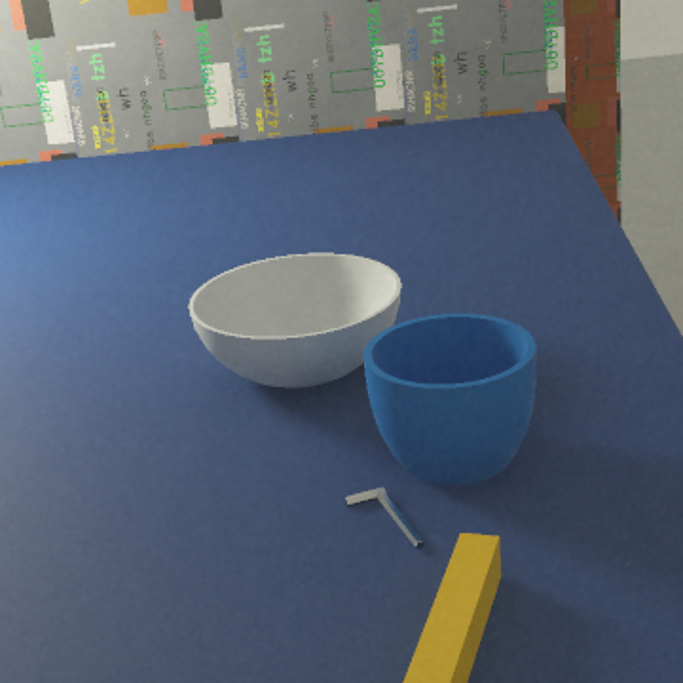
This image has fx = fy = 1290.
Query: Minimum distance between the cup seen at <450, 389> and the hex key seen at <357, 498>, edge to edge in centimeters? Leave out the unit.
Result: 2.0
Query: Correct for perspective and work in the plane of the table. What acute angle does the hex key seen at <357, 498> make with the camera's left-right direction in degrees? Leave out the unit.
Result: 70
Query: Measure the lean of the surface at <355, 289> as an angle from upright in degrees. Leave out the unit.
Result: 24
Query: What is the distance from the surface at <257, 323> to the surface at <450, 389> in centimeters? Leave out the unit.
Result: 27.1
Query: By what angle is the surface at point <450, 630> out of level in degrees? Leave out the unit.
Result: 0
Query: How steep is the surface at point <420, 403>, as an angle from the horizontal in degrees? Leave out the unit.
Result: 89
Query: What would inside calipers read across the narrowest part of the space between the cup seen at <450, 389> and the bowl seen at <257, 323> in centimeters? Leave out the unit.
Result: 4.8
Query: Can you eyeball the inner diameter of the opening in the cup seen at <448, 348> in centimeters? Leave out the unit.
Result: 9.0
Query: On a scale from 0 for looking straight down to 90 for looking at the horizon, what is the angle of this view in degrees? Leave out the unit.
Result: 65
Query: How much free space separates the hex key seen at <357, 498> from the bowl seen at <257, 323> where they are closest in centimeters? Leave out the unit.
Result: 12.0
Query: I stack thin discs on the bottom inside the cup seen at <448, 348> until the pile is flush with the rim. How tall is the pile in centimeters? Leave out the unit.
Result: 6.6
